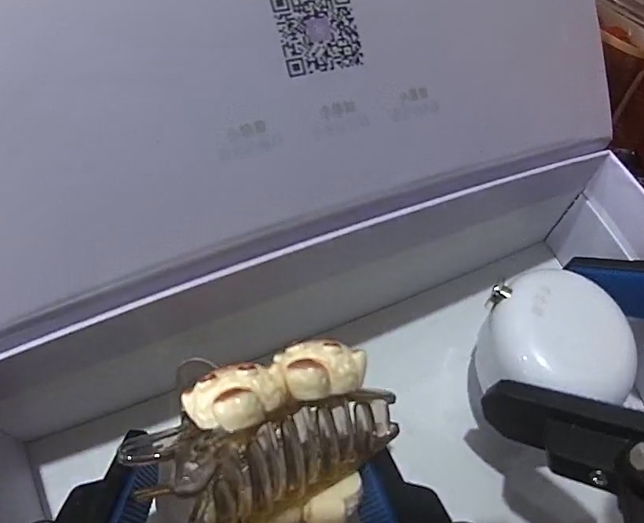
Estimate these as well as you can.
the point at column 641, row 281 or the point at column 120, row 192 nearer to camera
the point at column 120, row 192
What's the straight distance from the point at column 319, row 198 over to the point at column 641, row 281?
4.0 inches
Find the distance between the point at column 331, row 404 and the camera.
3.5 inches
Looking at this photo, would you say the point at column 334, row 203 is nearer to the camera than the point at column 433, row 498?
no
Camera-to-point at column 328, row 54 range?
3.9 inches
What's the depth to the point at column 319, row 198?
4.2 inches
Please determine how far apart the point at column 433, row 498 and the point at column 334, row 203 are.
2.6 inches
